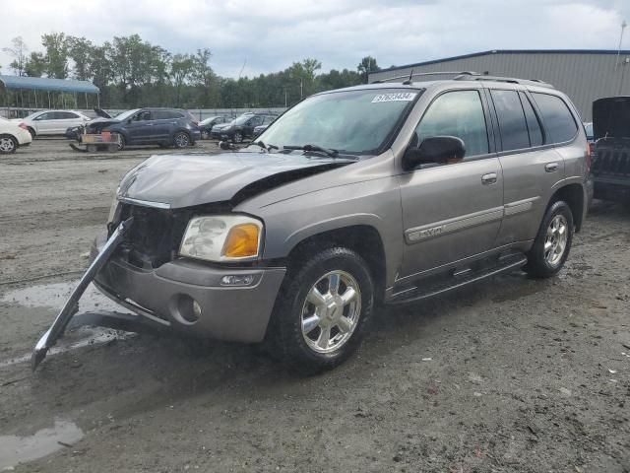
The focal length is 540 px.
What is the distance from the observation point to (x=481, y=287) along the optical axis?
537cm

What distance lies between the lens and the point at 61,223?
791 centimetres

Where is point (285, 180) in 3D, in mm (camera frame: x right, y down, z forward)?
(-173, -332, 3246)

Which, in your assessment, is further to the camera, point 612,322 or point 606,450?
point 612,322

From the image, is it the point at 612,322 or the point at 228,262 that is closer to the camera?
the point at 228,262

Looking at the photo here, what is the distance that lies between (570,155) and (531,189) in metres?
0.90

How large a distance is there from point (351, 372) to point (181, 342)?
1.26m

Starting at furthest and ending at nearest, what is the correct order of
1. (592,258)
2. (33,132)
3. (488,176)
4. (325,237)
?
(33,132)
(592,258)
(488,176)
(325,237)

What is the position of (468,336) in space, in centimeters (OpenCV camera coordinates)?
(116, 76, 412)

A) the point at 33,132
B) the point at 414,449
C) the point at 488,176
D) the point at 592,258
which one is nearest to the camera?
the point at 414,449

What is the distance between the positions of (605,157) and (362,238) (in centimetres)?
750

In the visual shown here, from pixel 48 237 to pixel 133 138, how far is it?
16.0 metres

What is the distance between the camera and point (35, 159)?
1706 centimetres

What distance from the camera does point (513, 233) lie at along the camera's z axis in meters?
4.76

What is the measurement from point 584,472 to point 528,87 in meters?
3.73

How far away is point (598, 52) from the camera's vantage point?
2972 centimetres

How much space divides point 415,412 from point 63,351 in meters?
2.41

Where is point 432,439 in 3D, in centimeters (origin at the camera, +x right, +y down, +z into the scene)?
(60, 104, 278)

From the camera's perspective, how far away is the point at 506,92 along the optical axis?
4.87 meters

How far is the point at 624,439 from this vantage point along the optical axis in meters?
2.81

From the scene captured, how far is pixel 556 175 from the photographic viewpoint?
202 inches

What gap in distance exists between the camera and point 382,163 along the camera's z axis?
365 centimetres

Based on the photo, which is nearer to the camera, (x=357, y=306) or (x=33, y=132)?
(x=357, y=306)
